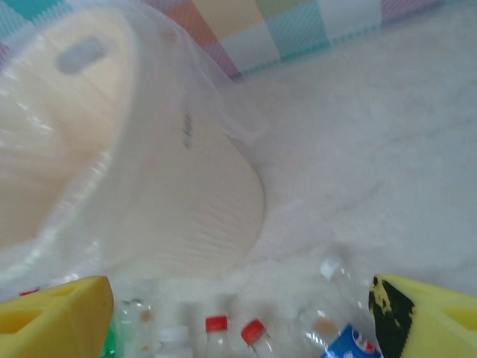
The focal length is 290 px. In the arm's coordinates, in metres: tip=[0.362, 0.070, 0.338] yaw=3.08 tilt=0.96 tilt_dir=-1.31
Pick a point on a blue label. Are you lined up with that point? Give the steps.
Blue label: at (346, 344)
Going straight down, the gripper lands at: (348, 306)
Error right in the picture ≈ -0.003 m
Error up in the picture ≈ -0.037 m
Picture right, in the arm's axes = (cos(yaw), sin(yaw)) = (cos(3.08), sin(3.08)) = (-0.998, 0.062)
Picture up, in the arm's axes = (-sin(yaw), cos(yaw)) = (-0.062, -0.998)
Move = error right × picture right + error up × picture up = -0.003 × (-0.998, 0.062) + (-0.037) × (-0.062, -0.998) = (0.005, 0.037) m
New position = tip + move = (0.362, 0.070) + (0.005, 0.037) = (0.367, 0.107) m
Length of the move = √(0.005² + 0.037²) = 0.037 m
Lined up (within 0.02 m)? 0.037 ≥ 0.02, so no
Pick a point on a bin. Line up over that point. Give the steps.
Bin: at (149, 186)
Going straight down, the gripper lands at: (348, 306)
Error right in the picture ≈ -0.105 m
Error up in the picture ≈ 0.083 m
Picture right, in the arm's axes = (cos(yaw), sin(yaw)) = (cos(3.08), sin(3.08)) = (-0.998, 0.062)
Picture up, in the arm's axes = (-sin(yaw), cos(yaw)) = (-0.062, -0.998)
Move = error right × picture right + error up × picture up = -0.105 × (-0.998, 0.062) + 0.083 × (-0.062, -0.998) = (0.100, -0.089) m
New position = tip + move = (0.362, 0.070) + (0.100, -0.089) = (0.462, -0.019) m
Length of the move = √(0.100² + (-0.089)²) = 0.134 m
Lined up to begin with (within 0.02 m)? 0.134 ≥ 0.02, so no
